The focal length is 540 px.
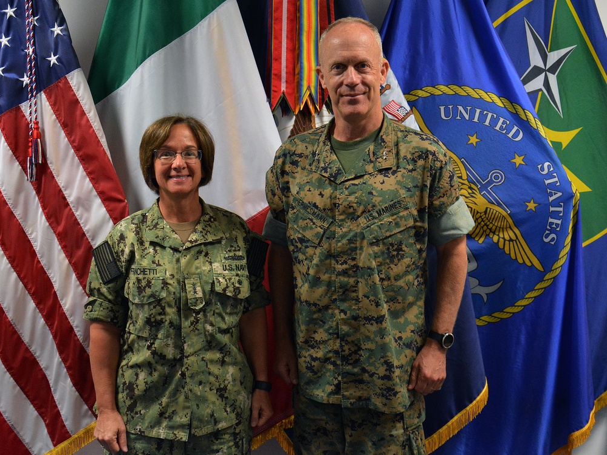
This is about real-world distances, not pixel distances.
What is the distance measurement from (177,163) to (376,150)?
52cm

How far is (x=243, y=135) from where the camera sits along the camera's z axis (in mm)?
1806

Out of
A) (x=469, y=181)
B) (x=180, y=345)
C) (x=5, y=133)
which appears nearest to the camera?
(x=180, y=345)

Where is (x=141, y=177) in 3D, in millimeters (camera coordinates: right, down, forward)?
(-533, -166, 1759)

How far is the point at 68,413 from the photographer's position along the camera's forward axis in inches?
65.5

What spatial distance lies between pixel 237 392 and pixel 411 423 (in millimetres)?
466

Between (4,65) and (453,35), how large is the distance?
149 centimetres

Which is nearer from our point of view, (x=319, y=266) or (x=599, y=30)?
(x=319, y=266)

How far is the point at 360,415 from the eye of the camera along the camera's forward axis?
4.63 ft

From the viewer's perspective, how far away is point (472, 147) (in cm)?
189

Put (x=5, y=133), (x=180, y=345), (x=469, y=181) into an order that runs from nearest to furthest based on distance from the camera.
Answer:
(x=180, y=345) < (x=5, y=133) < (x=469, y=181)

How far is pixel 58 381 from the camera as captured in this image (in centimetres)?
165

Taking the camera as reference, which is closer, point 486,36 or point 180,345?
point 180,345

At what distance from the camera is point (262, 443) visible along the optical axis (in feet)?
6.23

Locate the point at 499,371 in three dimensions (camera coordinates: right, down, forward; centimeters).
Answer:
(70, 52, 192)

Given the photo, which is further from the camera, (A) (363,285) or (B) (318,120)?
(B) (318,120)

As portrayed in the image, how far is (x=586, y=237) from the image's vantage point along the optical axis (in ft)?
6.74

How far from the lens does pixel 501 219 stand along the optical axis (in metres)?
1.87

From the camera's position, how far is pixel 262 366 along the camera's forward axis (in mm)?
1503

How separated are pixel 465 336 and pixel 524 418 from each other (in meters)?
0.47

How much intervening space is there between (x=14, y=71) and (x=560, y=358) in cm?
205

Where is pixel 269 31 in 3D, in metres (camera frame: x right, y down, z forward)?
(-0.12, -0.69, 1.88)

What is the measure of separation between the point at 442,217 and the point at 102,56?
1.24m
